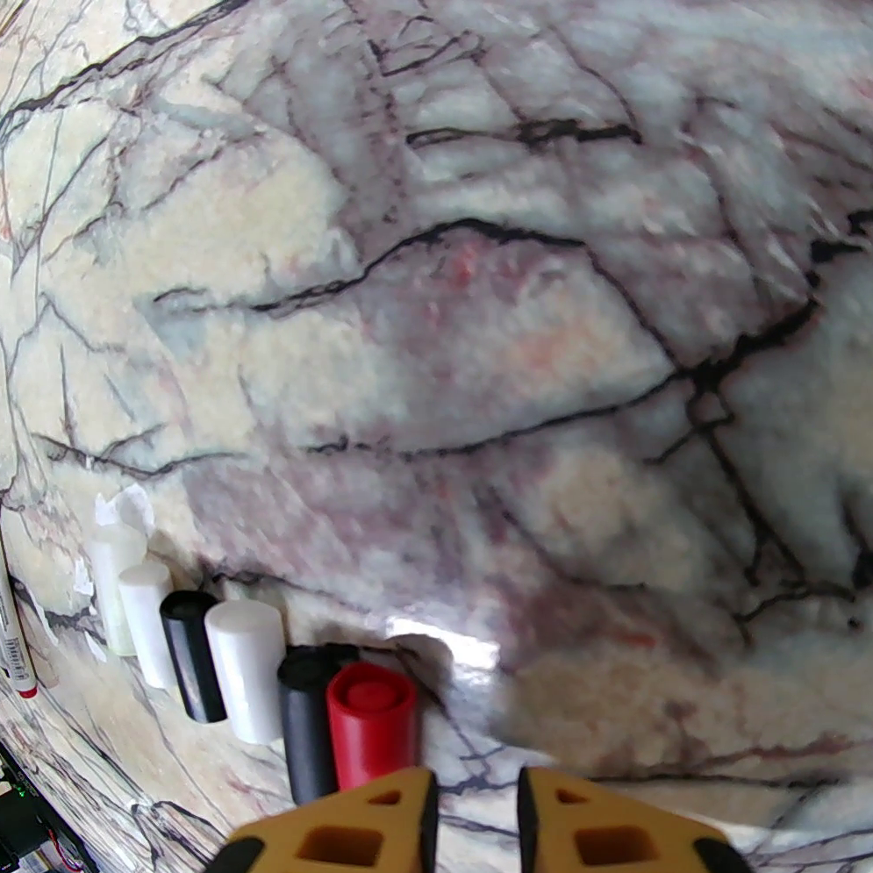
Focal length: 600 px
Reading the scene left to right like a line of text, which comes first, the red cap near column 371, row 727 or the pen caps near column 239, row 671?
Answer:
the pen caps
If the image were mistakenly rotated a full 360 degrees, which side of centre would the pen caps near column 239, row 671 land on, right or left?
Answer:
left
